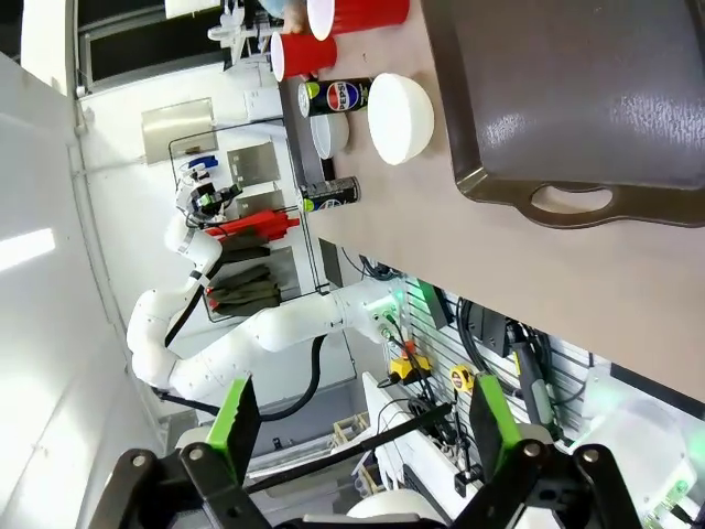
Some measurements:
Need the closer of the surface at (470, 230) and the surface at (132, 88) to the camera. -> It's the surface at (470, 230).
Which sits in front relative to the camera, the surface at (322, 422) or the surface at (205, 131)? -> Should be the surface at (205, 131).
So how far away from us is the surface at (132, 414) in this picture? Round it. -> About 3.3 m from the camera.
